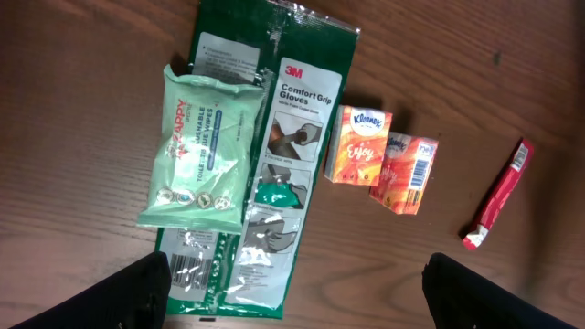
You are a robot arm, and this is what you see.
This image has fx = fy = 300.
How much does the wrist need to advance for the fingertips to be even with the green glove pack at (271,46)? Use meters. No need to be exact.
About 0.20 meters along the axis.
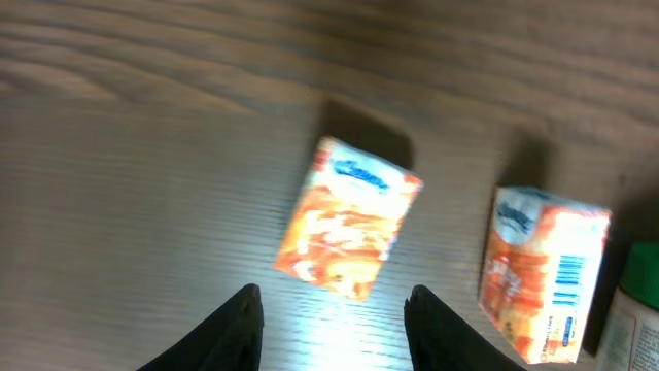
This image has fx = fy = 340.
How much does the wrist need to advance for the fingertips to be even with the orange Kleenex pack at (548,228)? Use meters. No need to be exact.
About 0.05 meters along the axis.
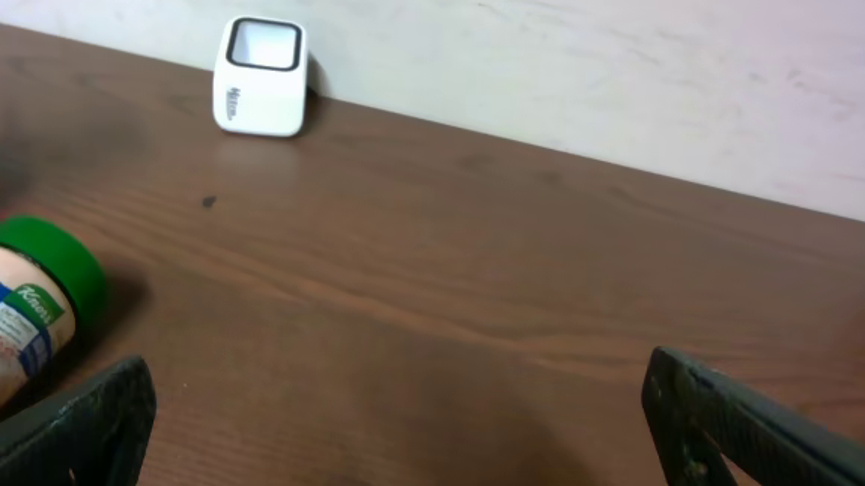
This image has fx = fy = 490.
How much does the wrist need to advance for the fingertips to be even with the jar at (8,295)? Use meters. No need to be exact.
About 0.10 meters along the axis.
